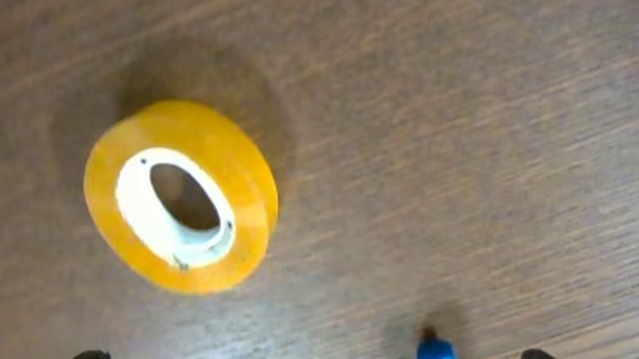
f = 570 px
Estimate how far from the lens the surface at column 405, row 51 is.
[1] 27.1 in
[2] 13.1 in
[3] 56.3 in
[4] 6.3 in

4

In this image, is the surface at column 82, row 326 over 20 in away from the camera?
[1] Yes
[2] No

2

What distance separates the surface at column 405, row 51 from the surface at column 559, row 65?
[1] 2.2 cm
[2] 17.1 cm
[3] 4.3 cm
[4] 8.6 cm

3

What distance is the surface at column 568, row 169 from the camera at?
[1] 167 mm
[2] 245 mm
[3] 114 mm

1

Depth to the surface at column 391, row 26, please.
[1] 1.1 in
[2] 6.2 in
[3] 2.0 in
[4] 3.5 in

2

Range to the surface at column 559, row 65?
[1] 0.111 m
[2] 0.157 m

2

